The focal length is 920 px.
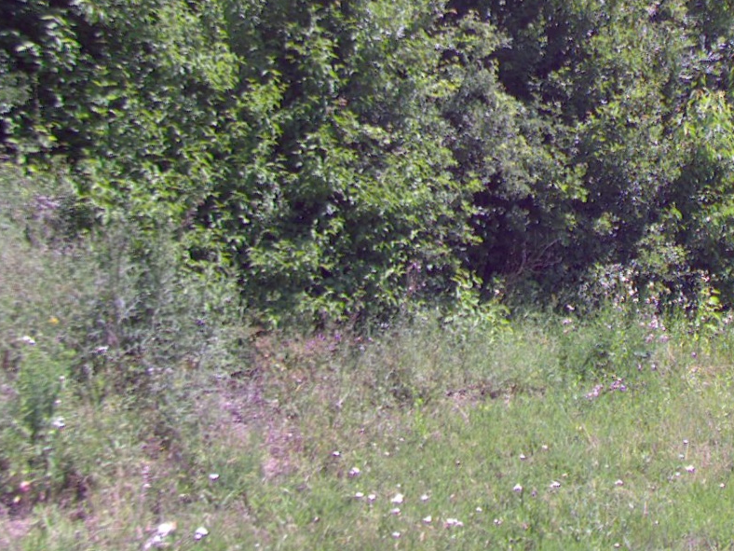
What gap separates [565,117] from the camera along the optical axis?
938cm

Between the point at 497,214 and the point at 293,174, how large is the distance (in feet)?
11.5

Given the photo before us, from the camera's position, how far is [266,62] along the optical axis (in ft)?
22.1

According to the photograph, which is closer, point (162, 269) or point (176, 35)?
point (162, 269)

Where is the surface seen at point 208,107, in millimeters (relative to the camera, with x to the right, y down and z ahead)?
(-1292, -1339, 7836)

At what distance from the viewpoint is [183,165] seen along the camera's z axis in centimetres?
695

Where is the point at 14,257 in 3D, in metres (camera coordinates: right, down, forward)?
(-2.12, -0.11, 5.96)

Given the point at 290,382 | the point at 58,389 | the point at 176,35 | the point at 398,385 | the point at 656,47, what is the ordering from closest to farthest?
the point at 58,389 < the point at 290,382 < the point at 398,385 < the point at 176,35 < the point at 656,47

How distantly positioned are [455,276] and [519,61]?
2.52 metres

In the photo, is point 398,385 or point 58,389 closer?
point 58,389

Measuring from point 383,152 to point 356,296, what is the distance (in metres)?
1.19

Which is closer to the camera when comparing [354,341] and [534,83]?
[354,341]

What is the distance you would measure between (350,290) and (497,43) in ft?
10.4

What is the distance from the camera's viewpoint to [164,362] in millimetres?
5662

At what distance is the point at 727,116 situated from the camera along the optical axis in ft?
32.2

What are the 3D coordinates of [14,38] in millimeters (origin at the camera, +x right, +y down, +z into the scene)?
(-2802, -1837, 7804)

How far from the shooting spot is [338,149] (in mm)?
6781

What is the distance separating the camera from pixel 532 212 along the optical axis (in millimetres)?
9467

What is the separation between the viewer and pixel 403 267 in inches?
299

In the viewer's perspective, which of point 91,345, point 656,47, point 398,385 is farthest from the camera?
point 656,47

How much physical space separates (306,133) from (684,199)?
524 centimetres

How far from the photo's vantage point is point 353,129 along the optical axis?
712 cm

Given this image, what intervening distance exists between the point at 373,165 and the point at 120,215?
8.08ft
